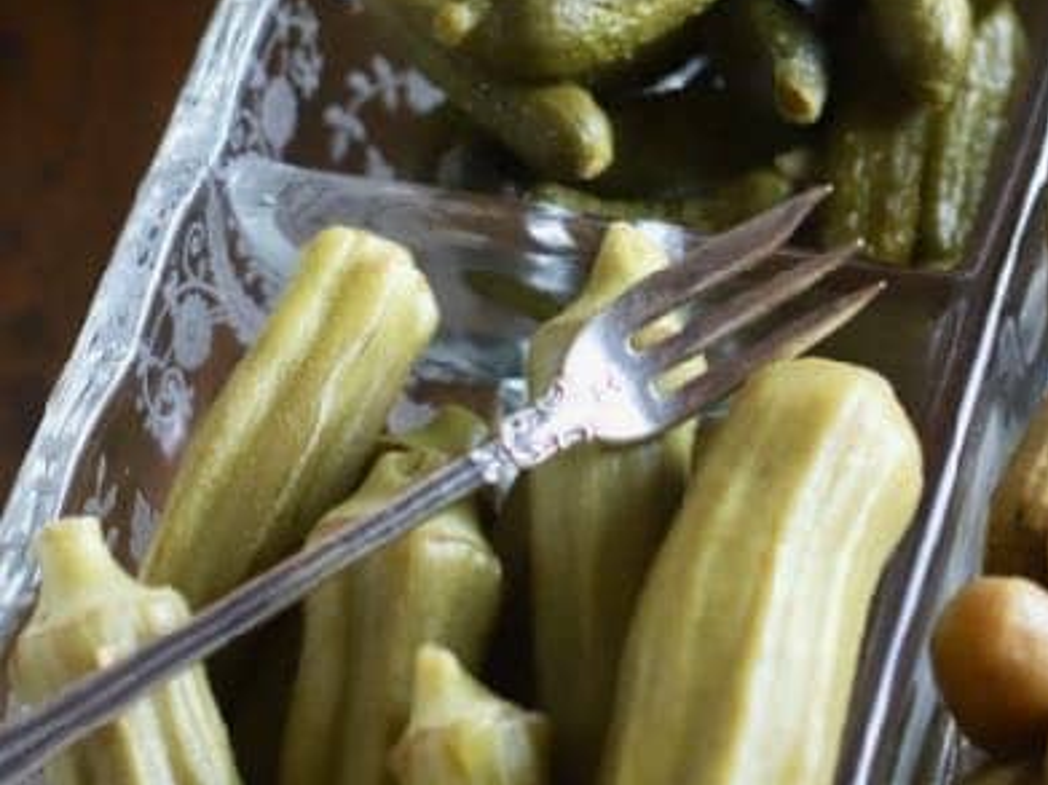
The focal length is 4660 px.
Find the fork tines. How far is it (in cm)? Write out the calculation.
Pixel: (714, 261)
Opposite edges: (617, 322), (826, 194)
Apparent size = √((826 − 617)² + (322 − 194)²) = 245 px
Actual size ≈ 2.6 cm
Distance = focal length × actual size / apparent size = 4660 × 2.6 / 245 = 49.5 cm
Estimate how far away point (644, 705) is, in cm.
45.2
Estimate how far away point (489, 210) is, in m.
0.516
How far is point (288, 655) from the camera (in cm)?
47.4
